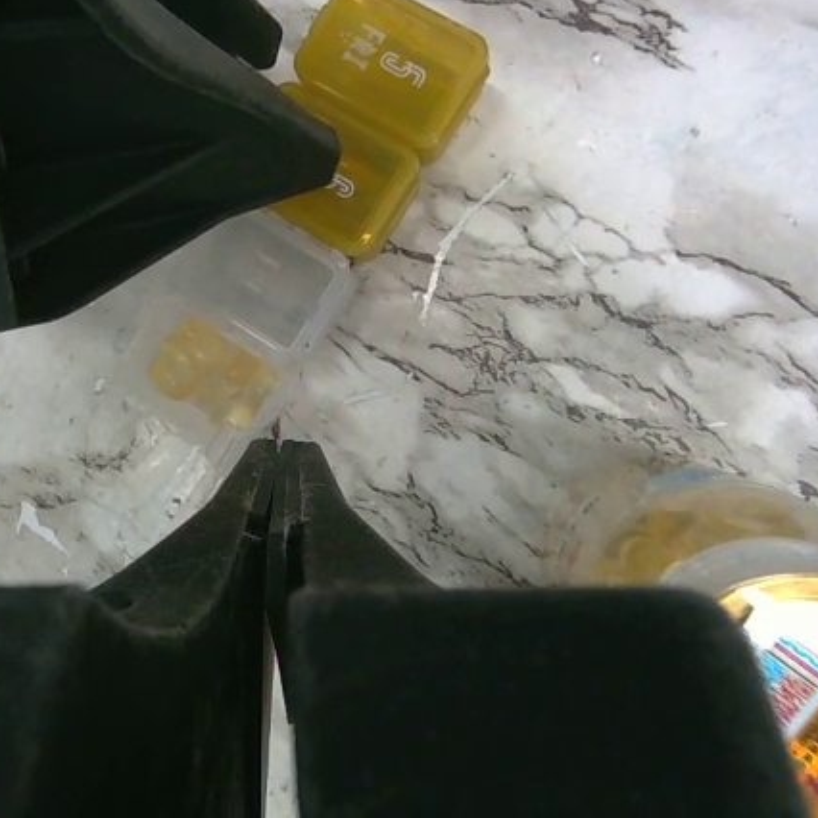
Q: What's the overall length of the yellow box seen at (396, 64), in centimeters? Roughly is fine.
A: 4
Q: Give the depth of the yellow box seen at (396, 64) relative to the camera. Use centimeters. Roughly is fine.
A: 17
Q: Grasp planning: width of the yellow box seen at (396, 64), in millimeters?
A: 29
